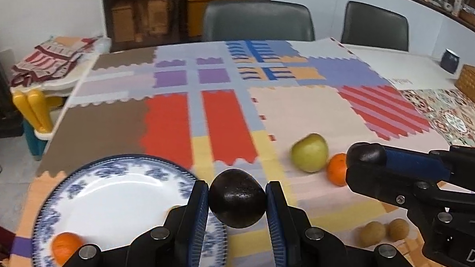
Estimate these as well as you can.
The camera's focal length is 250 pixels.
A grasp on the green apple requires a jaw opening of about 5 cm.
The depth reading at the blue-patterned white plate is 25 cm.
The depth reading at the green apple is 29 cm.
